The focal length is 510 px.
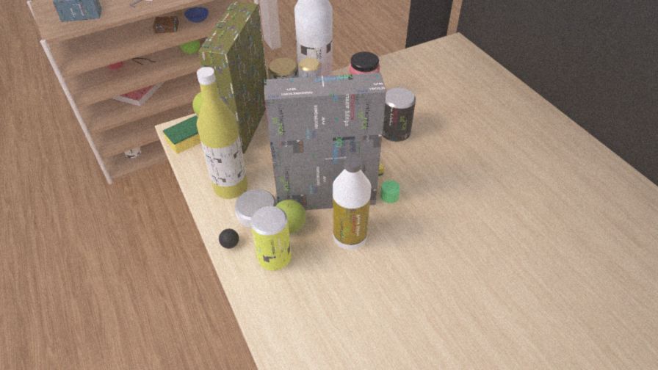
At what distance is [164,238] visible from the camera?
2038 millimetres

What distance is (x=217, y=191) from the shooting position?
1.09 m

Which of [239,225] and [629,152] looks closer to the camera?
[239,225]

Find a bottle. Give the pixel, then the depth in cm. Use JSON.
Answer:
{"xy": [220, 140], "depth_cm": 97.6}

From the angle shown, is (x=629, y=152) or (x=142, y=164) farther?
(x=142, y=164)

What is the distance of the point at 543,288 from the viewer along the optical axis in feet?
3.10

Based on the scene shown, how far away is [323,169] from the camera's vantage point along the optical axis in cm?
99.0

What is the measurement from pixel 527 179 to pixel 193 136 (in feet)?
2.52

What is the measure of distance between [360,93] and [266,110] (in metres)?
0.16

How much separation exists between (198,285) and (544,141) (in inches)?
51.06

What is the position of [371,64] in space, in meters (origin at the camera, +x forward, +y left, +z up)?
(1.191, -0.099, 0.281)

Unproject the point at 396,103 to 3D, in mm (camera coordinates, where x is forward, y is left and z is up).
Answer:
(1141, -151, 182)

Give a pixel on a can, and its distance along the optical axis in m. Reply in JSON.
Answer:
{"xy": [252, 204], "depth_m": 1.043}

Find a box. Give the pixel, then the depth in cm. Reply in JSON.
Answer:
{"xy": [323, 133], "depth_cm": 92.1}

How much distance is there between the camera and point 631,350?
864mm

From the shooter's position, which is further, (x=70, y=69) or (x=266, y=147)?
(x=70, y=69)

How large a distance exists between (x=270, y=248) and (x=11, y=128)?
2.18m

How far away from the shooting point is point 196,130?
3.926 feet

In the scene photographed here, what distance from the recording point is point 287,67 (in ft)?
4.07

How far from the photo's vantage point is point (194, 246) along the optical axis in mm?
2012
